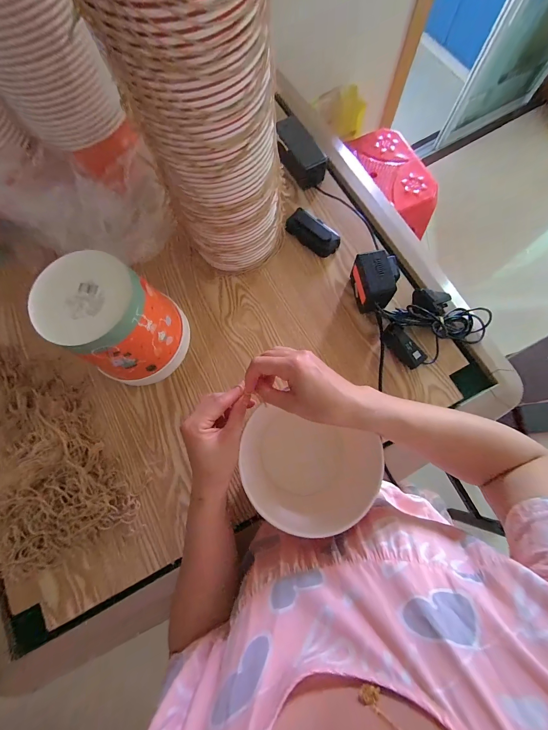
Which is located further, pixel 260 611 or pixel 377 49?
pixel 377 49

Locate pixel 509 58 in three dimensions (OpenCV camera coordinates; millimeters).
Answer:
(1128, -1469, 1350)

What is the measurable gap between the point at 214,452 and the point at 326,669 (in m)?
0.186

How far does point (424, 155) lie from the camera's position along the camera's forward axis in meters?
1.566

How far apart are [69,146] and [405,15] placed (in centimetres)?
107.1

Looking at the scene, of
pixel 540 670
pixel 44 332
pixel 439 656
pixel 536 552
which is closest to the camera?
pixel 540 670

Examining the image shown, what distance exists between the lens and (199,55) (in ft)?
0.773

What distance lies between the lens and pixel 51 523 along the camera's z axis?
1.329ft

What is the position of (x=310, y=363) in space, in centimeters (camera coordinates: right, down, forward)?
(3.7, -0.1, 28.2)

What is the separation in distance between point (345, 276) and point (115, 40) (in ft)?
1.317

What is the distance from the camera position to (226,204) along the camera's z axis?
38.4 centimetres

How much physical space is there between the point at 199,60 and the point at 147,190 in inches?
11.94

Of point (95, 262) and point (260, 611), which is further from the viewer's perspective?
point (95, 262)

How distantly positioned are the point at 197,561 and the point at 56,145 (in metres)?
0.626

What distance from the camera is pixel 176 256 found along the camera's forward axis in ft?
1.772

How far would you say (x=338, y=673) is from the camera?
197 mm

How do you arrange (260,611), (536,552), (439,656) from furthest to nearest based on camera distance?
1. (260,611)
2. (536,552)
3. (439,656)

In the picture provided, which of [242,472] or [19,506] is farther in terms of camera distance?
[19,506]

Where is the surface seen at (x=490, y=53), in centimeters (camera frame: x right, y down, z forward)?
(94.0, -135.4, 122.5)

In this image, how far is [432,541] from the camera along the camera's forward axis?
10.72 inches

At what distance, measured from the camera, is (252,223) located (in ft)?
1.429

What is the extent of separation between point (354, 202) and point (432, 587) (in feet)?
1.986

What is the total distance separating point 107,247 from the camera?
0.513 metres
